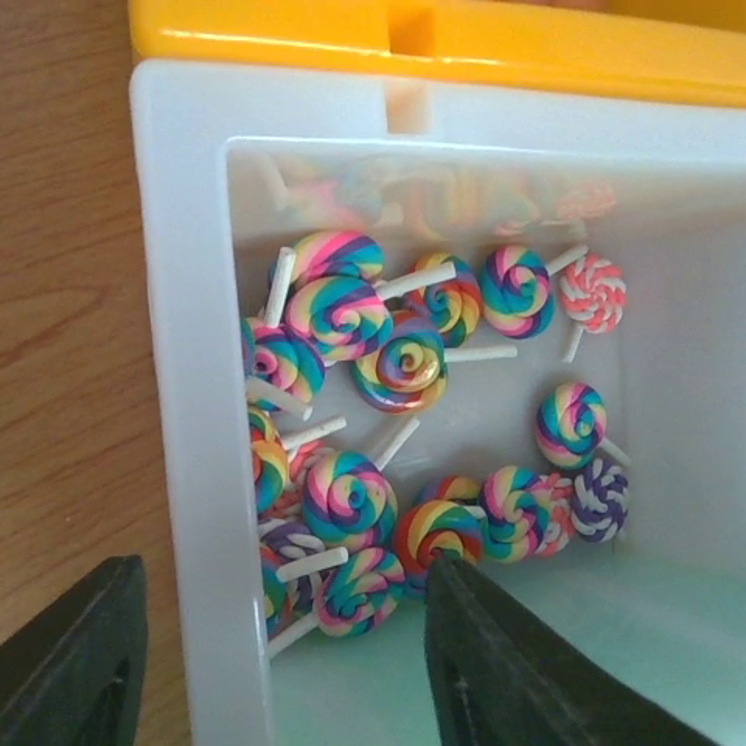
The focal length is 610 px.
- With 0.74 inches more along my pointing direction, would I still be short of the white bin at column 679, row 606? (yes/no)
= Yes
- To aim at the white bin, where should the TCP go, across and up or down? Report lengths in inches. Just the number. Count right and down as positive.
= [3.9, 1.8]
